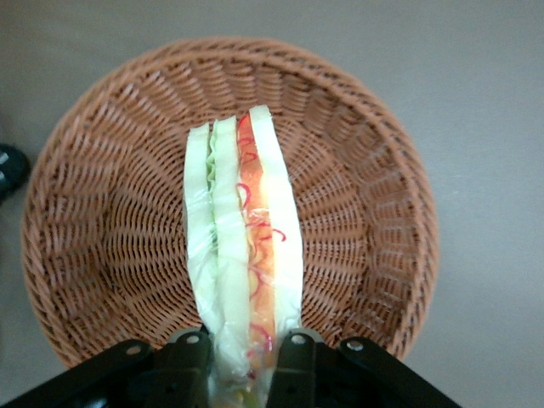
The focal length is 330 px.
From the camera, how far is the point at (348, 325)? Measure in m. I'd say 0.27 m.
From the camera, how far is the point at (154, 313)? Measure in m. I'd say 0.27 m.
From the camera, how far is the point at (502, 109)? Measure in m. I'd say 0.28 m.
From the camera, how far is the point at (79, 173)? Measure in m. I'd say 0.24 m.
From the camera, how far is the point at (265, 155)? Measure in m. I'd say 0.15 m.
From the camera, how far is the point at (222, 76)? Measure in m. I'd say 0.23 m.
